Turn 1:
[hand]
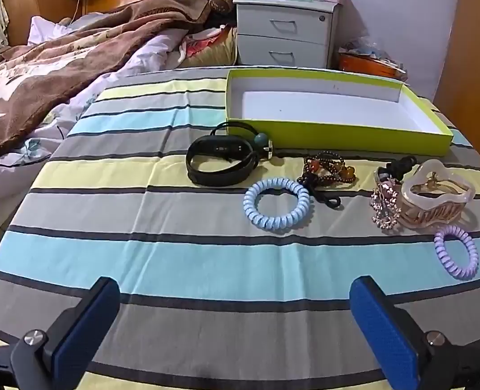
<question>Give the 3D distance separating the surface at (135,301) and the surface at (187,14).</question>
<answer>About 117.3 centimeters.</answer>
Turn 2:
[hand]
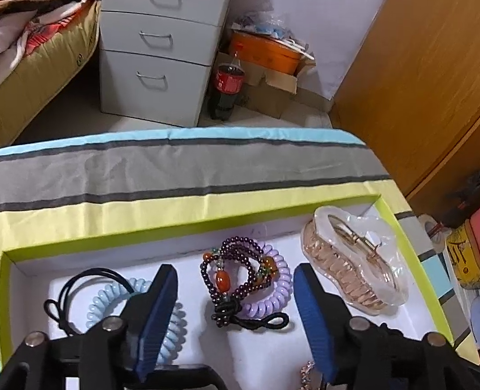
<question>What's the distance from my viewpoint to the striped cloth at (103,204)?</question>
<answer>Estimated at 17.4 centimeters.</answer>
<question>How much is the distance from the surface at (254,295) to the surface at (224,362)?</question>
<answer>Best guess: 4.5 centimeters.</answer>
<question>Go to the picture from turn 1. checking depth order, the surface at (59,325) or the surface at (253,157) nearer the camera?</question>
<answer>Looks like the surface at (59,325).</answer>
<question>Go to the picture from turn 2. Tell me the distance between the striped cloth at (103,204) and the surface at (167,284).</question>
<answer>I'd say 10.6 centimeters.</answer>
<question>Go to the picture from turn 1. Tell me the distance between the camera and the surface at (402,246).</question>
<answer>Around 19.1 centimeters.</answer>
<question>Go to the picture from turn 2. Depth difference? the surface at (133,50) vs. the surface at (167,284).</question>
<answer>By about 63.9 centimeters.</answer>
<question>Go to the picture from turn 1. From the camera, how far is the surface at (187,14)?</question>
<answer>Approximately 97.2 centimeters.</answer>
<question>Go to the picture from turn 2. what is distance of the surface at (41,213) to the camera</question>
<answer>15.4 centimeters or so.</answer>
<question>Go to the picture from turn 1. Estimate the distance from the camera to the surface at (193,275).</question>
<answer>That's 17.7 centimeters.</answer>
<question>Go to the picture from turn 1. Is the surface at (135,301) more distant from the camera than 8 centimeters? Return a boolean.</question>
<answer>True</answer>
